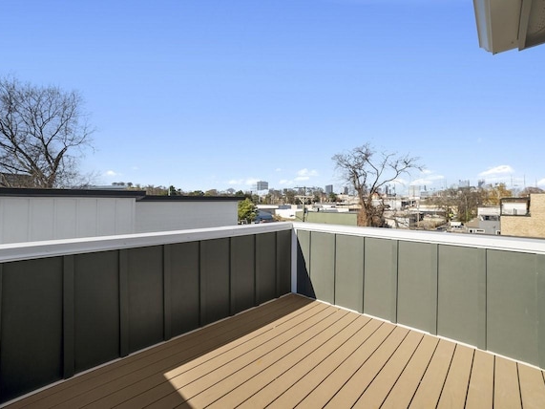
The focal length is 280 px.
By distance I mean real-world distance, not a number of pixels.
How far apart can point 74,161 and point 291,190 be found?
34.2 metres

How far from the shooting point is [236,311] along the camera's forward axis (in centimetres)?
301

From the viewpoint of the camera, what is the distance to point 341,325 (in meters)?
2.80

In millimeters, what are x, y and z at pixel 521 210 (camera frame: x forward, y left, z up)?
(19713, -17179, -435)

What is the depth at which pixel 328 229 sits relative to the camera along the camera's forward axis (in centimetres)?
327

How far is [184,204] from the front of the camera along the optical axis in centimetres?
615

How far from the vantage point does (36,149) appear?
1404 cm

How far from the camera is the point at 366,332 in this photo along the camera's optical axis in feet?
8.74

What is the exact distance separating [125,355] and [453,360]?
2562mm

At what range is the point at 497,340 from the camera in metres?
2.30

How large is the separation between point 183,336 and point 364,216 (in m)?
19.5

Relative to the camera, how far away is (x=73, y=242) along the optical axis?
73.5 inches

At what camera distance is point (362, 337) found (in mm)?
2546

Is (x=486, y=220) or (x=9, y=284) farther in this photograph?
(x=486, y=220)

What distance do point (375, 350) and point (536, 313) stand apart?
1.20 metres

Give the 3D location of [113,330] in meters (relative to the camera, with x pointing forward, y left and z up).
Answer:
(2.08, 1.22, -0.96)

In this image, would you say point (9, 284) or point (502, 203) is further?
point (502, 203)

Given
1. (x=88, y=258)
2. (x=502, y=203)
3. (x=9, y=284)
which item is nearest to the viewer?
(x=9, y=284)

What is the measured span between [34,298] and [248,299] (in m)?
1.95

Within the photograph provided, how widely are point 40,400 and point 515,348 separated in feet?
11.0

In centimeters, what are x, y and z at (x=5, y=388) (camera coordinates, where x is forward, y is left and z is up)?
(161, 160, -110)

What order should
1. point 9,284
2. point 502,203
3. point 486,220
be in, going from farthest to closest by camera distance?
point 486,220
point 502,203
point 9,284

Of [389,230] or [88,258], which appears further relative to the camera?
[389,230]
